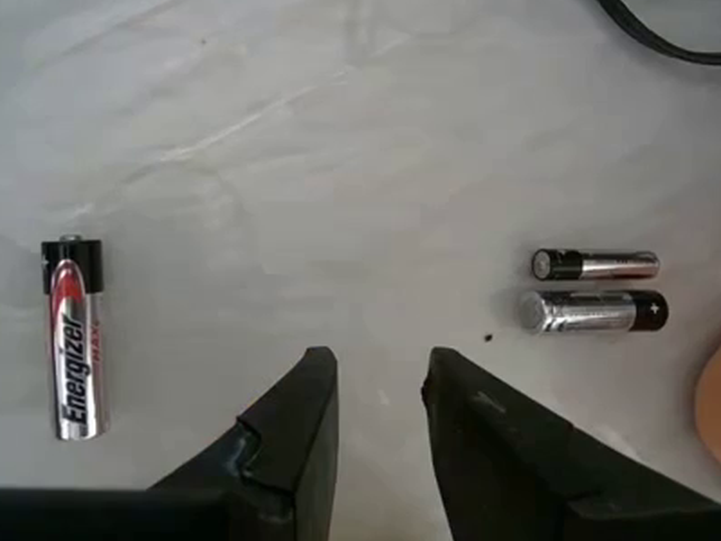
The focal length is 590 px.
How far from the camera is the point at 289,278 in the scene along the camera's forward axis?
17.0 centimetres

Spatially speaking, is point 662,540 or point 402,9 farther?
point 402,9

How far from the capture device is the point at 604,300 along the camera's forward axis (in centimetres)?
19.3

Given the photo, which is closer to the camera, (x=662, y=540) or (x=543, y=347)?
(x=662, y=540)

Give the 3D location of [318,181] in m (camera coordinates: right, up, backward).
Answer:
(-0.013, 0.026, -0.172)

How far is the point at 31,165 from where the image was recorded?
144 mm

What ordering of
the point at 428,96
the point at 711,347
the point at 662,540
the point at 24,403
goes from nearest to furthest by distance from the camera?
1. the point at 662,540
2. the point at 24,403
3. the point at 428,96
4. the point at 711,347

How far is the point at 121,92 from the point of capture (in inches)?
5.95

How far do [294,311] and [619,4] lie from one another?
144 mm

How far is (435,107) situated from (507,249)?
2.02 inches

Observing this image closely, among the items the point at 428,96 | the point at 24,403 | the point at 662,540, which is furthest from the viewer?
the point at 428,96

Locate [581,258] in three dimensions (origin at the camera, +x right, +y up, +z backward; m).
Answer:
(0.069, 0.004, -0.191)

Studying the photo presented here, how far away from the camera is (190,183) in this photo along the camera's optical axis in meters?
0.159

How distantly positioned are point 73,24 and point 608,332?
0.631 ft

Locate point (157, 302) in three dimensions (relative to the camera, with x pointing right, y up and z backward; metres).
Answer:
(-0.056, -0.009, -0.158)

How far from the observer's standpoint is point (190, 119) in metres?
0.158

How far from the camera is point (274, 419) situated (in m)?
0.073

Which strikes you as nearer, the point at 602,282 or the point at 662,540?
the point at 662,540

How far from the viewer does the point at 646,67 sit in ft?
0.678

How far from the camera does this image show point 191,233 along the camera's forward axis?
16.0 cm

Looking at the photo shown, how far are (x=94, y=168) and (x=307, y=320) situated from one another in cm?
7.3

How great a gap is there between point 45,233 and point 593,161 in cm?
17.1
